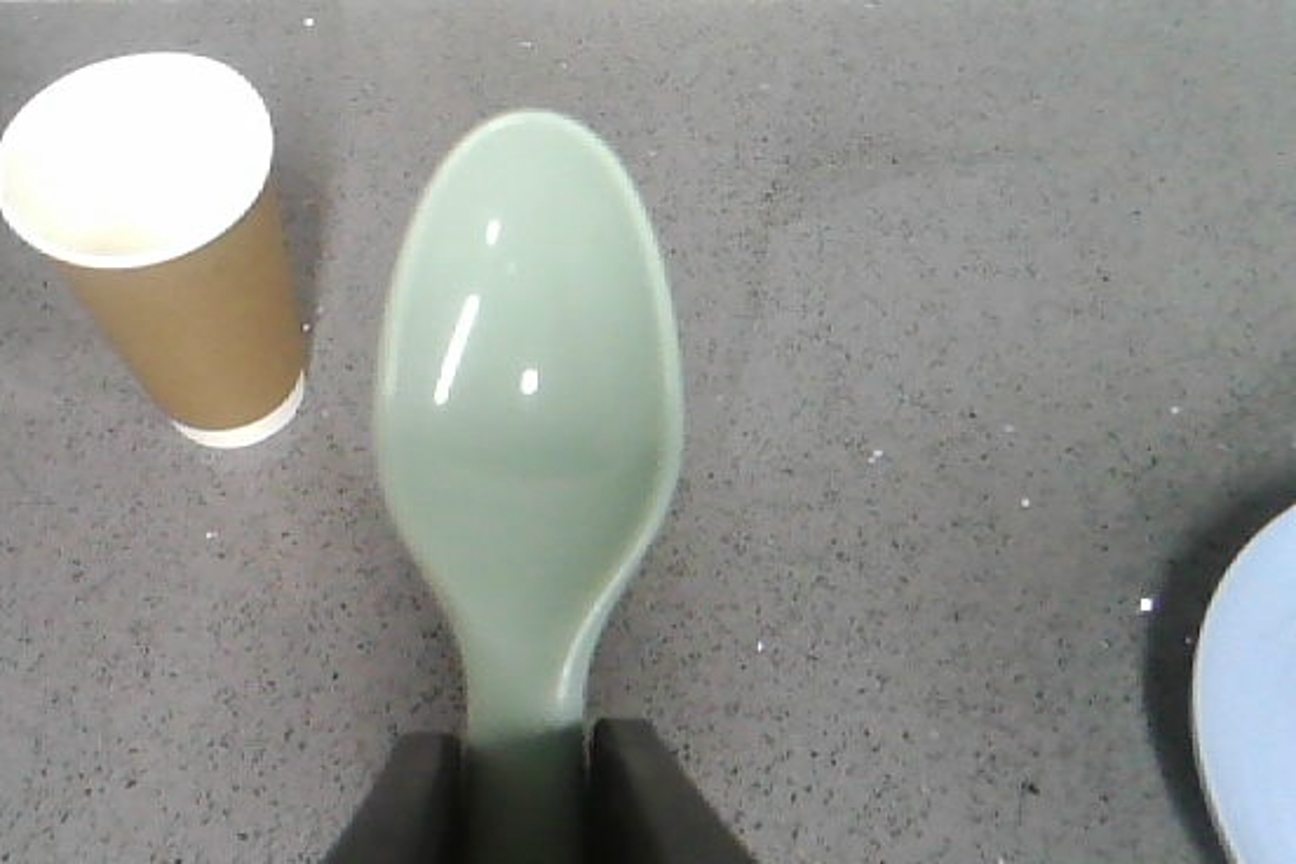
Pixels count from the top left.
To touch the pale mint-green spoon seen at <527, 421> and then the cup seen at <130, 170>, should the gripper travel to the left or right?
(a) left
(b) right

a

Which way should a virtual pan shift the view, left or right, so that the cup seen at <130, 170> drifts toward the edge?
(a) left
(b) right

b

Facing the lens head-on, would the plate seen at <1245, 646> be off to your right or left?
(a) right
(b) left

b

